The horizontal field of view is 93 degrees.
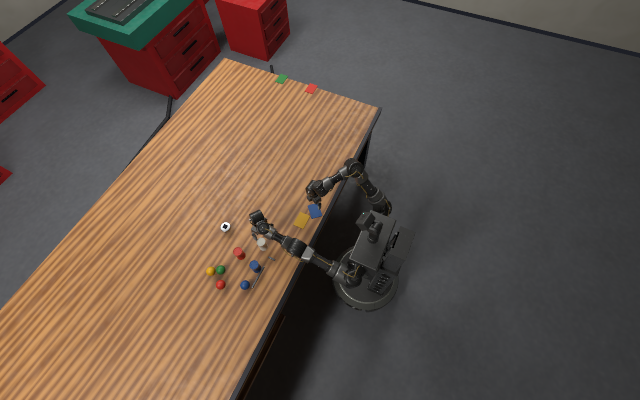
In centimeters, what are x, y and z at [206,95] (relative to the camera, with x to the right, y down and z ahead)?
(-100.9, -92.9, 272.7)

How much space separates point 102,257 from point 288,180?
136.1 centimetres

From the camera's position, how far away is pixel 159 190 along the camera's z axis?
2.294 meters

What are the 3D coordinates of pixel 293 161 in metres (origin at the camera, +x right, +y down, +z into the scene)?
(-0.206, -0.299, 2.381)

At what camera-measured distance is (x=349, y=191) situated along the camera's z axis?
321.3 cm

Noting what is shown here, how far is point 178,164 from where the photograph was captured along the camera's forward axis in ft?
7.864

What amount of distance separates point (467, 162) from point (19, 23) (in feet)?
21.684

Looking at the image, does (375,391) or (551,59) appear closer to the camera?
(375,391)

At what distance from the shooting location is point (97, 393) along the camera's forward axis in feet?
5.607

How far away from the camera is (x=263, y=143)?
8.097ft

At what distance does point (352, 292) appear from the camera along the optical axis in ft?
8.198

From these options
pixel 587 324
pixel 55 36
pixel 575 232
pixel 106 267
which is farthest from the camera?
pixel 55 36

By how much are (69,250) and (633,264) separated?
4.625 m

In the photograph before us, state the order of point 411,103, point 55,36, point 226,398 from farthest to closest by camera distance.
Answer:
point 55,36 > point 411,103 > point 226,398

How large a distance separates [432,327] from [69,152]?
4282 millimetres

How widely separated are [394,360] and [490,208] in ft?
5.739

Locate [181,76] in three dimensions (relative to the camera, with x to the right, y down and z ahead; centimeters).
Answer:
(-169.7, -151.4, 376.0)

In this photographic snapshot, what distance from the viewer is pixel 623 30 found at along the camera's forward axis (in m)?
3.923

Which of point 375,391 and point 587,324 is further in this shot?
point 587,324

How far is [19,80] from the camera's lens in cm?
376.6

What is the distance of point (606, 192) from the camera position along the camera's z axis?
123.20 inches

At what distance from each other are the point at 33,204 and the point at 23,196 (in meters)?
0.181

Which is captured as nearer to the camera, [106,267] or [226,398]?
[226,398]
